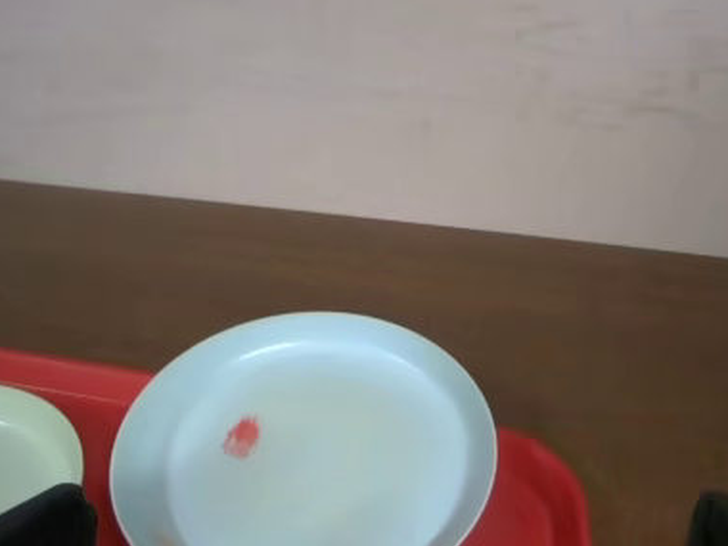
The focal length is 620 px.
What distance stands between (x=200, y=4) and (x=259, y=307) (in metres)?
0.302

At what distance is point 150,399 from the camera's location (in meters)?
0.331

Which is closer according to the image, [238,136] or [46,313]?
[46,313]

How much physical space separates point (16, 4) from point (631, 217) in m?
0.631

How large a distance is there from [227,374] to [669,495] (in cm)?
25.2

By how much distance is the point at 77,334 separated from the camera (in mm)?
438

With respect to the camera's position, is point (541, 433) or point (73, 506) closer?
point (73, 506)

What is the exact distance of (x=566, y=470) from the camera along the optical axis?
308 mm

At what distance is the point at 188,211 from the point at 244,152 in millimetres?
83

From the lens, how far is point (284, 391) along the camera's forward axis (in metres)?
0.360

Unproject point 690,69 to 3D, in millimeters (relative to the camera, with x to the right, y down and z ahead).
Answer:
(282, -175, 527)

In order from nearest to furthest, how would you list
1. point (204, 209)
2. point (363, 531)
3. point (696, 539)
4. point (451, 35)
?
point (696, 539), point (363, 531), point (451, 35), point (204, 209)

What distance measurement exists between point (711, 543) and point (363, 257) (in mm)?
480

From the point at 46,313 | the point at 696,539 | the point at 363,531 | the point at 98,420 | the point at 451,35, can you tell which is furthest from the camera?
the point at 451,35

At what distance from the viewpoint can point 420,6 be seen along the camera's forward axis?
21.57 inches

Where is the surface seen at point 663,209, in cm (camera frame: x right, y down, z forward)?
(28.7, -6.0, 58.3)

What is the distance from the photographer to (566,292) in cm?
51.6

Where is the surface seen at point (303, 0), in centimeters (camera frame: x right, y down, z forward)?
(-5.3, -24.4, 56.6)

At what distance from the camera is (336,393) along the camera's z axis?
360mm

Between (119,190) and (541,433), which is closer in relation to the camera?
(541,433)

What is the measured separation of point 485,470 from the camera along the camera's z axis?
11.83 inches

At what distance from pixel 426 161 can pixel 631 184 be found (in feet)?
0.641

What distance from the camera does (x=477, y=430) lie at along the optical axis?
321mm
